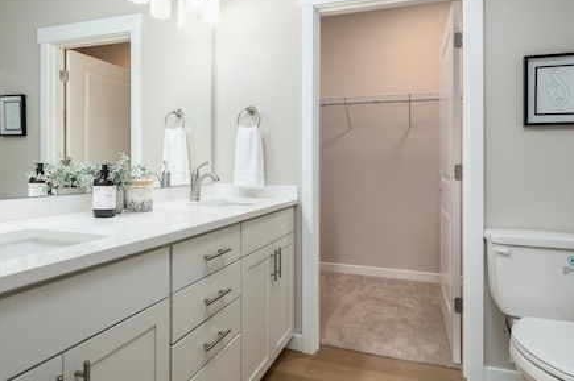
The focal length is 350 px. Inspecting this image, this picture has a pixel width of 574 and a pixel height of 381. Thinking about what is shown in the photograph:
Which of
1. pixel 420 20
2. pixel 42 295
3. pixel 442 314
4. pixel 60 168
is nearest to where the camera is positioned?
pixel 42 295

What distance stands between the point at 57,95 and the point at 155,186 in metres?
0.68

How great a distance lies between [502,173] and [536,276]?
0.50 m

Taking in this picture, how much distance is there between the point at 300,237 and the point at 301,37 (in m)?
1.19

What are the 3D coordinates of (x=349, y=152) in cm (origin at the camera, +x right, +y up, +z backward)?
(62, 39, -346)

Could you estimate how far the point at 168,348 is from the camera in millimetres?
1045

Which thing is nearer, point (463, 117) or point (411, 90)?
point (463, 117)

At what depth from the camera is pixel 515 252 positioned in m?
1.59

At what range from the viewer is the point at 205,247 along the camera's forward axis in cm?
121

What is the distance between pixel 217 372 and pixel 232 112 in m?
1.49

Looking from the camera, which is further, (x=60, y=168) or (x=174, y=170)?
(x=174, y=170)

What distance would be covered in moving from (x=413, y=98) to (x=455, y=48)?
134 cm

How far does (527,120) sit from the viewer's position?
1665mm

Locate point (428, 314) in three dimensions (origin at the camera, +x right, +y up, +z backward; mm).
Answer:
(1030, -896, -2571)

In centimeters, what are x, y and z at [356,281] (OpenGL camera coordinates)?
(66, -84, -329)

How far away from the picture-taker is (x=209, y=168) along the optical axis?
89.1 inches

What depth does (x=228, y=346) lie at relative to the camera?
4.52ft

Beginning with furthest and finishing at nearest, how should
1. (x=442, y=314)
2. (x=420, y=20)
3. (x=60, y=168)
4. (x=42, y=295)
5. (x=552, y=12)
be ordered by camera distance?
1. (x=420, y=20)
2. (x=442, y=314)
3. (x=552, y=12)
4. (x=60, y=168)
5. (x=42, y=295)

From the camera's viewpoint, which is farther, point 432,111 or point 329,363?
point 432,111

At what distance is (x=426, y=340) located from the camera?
2.19m

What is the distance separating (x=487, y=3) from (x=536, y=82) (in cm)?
47

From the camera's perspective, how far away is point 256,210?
1.56m

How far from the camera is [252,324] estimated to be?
1.58m
